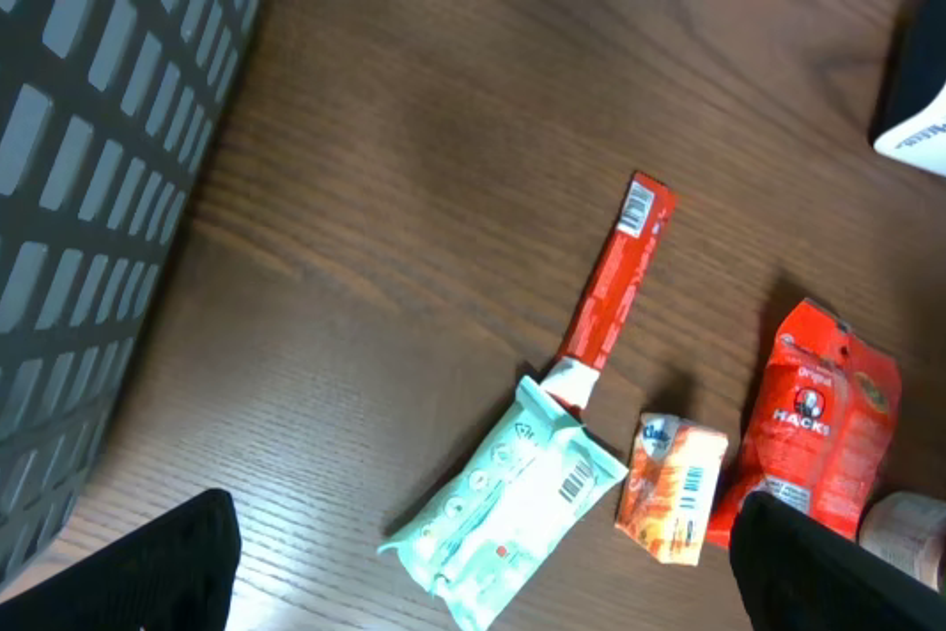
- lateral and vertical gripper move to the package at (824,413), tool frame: right: 200 millimetres, down: 123 millimetres
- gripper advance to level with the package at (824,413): 204 millimetres
